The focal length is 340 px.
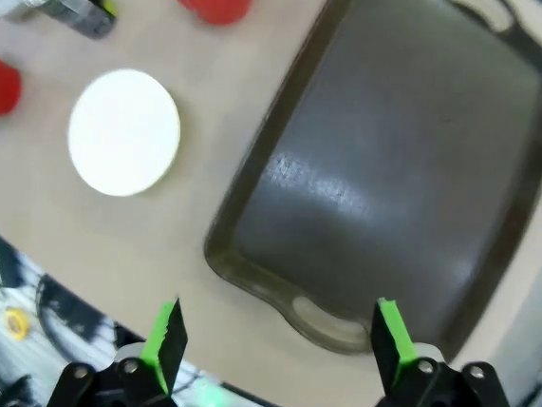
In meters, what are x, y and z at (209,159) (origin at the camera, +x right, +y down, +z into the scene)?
(-0.060, -0.043, 0.330)

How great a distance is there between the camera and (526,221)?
286mm

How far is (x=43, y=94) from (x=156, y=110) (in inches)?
7.39

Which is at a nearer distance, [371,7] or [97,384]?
[97,384]

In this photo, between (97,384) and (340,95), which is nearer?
(97,384)

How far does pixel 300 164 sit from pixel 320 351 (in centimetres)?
19.6

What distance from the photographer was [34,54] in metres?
0.330

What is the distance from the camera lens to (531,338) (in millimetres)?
1036

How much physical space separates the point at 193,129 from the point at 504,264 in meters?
0.346

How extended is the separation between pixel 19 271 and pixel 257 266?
1.659ft

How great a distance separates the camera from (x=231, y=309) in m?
0.344

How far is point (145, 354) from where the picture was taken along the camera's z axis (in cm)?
9.8

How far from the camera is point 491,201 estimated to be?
0.310 m

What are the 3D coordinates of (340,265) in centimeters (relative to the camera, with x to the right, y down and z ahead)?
(6.8, 6.0, 32.7)

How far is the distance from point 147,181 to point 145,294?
0.138 metres

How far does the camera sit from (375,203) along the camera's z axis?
318 millimetres

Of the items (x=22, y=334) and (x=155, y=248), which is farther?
(x=22, y=334)

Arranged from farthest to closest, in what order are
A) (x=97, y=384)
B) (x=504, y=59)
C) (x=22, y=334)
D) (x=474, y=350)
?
(x=22, y=334) → (x=474, y=350) → (x=504, y=59) → (x=97, y=384)

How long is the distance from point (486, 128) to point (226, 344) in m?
0.360

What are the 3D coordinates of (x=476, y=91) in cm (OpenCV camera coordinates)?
(21.4, -11.8, 30.1)

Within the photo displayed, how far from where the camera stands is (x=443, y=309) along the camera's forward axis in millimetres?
323

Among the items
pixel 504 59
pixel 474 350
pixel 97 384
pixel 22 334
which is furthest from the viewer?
pixel 22 334

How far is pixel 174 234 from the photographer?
1.117 ft
